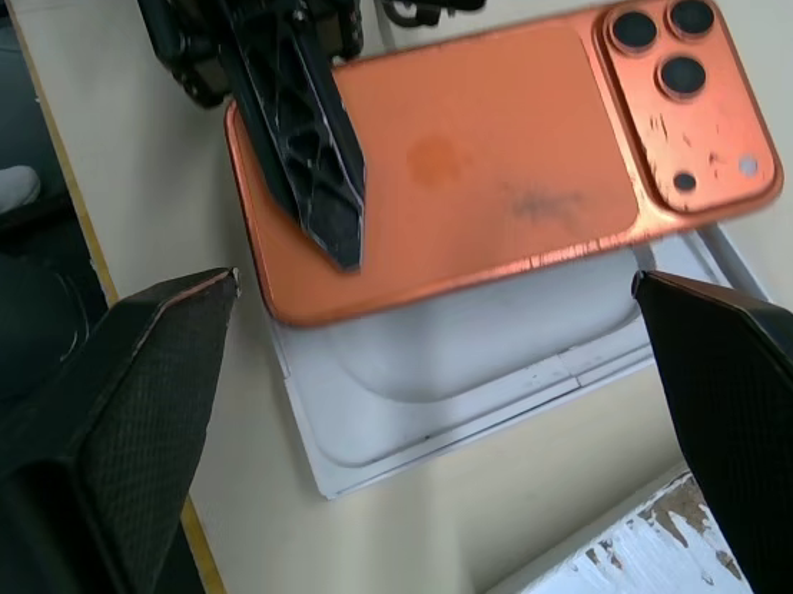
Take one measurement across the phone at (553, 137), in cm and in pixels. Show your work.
Physical span ~ 17.0 cm
Opposite edges: (246, 218), (748, 86)
Apparent span = sqrt((748 - 246)**2 + (218 - 86)**2) = 519 px
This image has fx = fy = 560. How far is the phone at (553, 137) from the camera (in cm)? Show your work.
Distance = focal length * physical span / apparent span = 560 * 17.0 / 519 = 18.3 cm
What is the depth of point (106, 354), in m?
0.06
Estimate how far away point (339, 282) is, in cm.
17.3
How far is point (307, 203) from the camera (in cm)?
16.4
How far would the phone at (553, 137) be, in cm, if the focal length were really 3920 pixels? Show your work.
Distance = focal length * physical span / apparent span = 3920 * 17.0 / 519 = 128.4 cm
